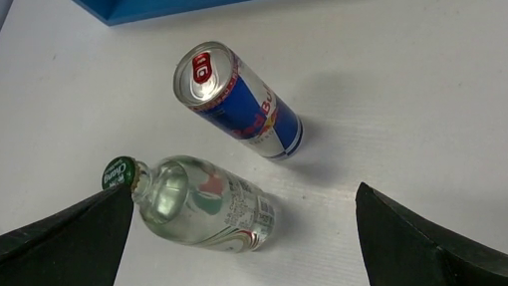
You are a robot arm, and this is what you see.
Input: Looking at the picture, what's the actual width of the energy-drink can? Roughly is fine.
Output: 49 millimeters
